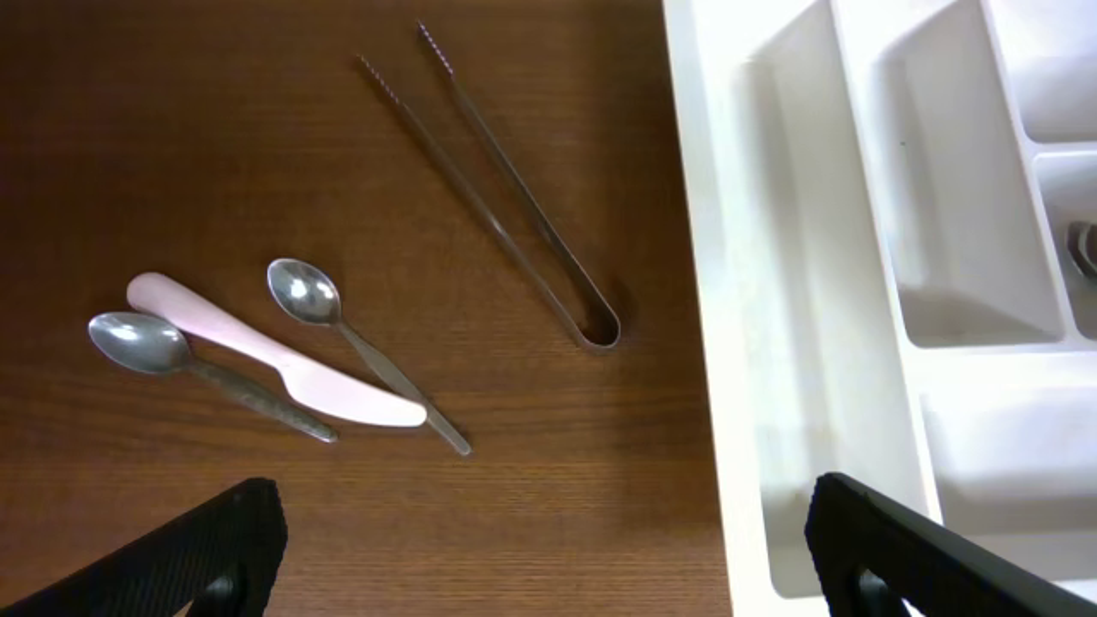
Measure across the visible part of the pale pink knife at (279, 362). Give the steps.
Physical span ≈ 16.7 cm
Opposite edges: (130, 287), (405, 426)
Apparent span = √((405 − 130)² + (426 − 287)²) = 308 px
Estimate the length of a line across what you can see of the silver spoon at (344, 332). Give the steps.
Physical span ≈ 14.0 cm
Opposite edges: (273, 261), (467, 455)
Apparent span = √((467 − 273)² + (455 − 261)²) = 274 px
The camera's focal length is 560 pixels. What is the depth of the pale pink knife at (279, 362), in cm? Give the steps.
Depth = focal length × physical span / apparent span = 560 × 16.7 / 308 = 30.4 cm
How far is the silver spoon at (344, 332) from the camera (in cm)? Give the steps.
Depth = focal length × physical span / apparent span = 560 × 14.0 / 274 = 28.6 cm
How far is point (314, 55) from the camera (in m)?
0.33
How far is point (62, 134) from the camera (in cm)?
31.8
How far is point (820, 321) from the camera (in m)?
0.30
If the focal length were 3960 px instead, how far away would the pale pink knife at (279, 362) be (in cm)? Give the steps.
Depth = focal length × physical span / apparent span = 3960 × 16.7 / 308 = 214.7 cm
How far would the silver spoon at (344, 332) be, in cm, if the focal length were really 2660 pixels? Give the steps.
Depth = focal length × physical span / apparent span = 2660 × 14.0 / 274 = 135.9 cm
